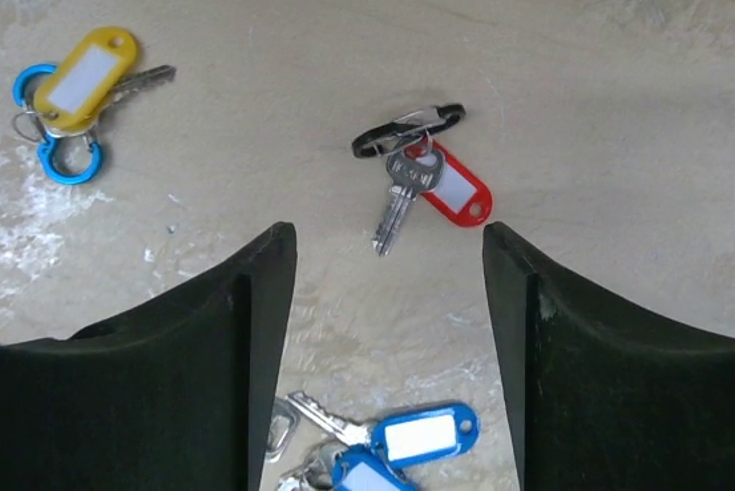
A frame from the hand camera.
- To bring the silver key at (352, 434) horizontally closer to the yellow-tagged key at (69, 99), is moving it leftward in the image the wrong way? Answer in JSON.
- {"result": "no"}
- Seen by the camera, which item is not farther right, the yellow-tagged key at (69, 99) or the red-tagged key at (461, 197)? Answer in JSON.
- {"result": "the yellow-tagged key"}
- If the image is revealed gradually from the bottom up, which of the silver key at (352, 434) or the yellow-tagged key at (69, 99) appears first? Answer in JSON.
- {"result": "the silver key"}
